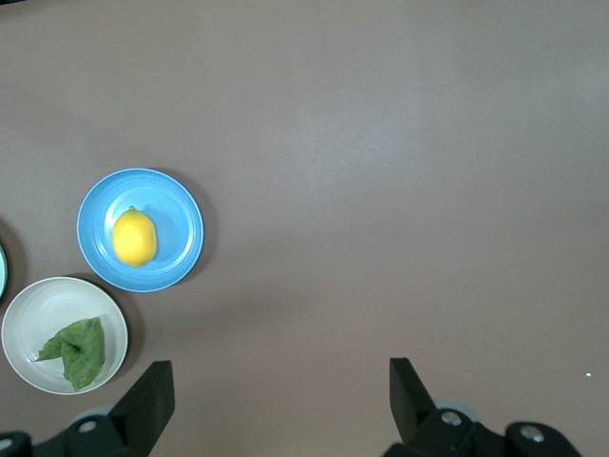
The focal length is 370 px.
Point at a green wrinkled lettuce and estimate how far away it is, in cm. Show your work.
Location: (77, 343)
Opposite edges: (64, 368), (100, 321)
Size in pixels = √((100 − 64)² + (368 − 321)²) = 59 px
Actual size ≈ 9.1 cm
Distance from the camera = focal length × actual size / size in pixels = 370 × 9.1 / 59 = 57.1 cm
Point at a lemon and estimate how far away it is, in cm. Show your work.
Location: (134, 233)
Opposite edges: (116, 221), (152, 257)
Size in pixels = √((152 − 116)² + (257 − 221)²) = 51 px
Actual size ≈ 7.4 cm
Distance from the camera = focal length × actual size / size in pixels = 370 × 7.4 / 51 = 53.7 cm
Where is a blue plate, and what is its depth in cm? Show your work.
Location: (147, 189)
Opposite edges: (77, 230), (204, 230)
Size in pixels = 204 − 77 = 127 px
Actual size ≈ 19.6 cm
Distance from the camera = focal length × actual size / size in pixels = 370 × 19.6 / 127 = 57.1 cm
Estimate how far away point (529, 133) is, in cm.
61.2
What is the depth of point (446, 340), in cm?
64.4
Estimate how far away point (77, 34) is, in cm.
56.8
